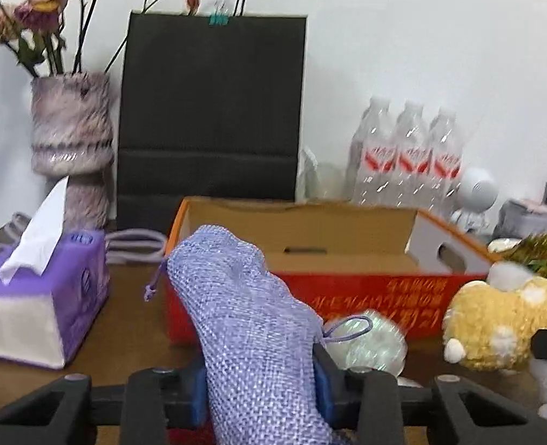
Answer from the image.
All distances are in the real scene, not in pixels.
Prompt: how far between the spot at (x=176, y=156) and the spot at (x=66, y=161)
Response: About 16cm.

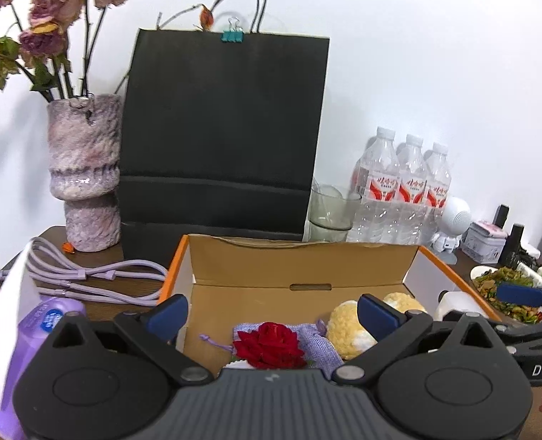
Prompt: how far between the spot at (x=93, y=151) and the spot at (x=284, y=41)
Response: About 29cm.

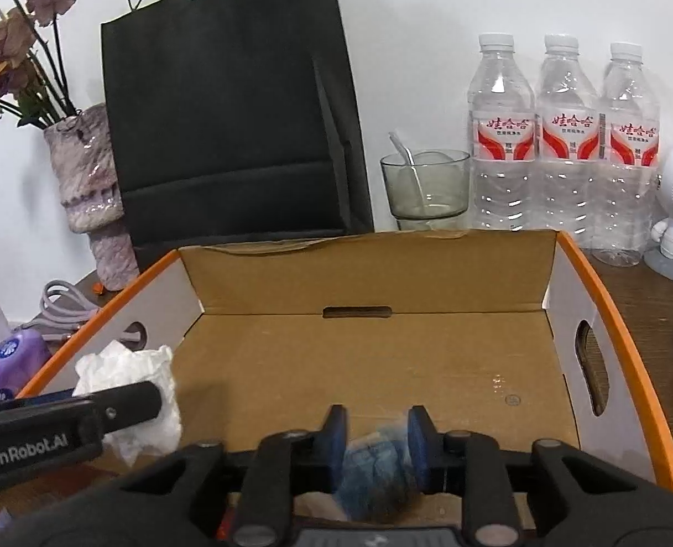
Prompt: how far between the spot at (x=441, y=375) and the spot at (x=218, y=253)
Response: About 21cm.

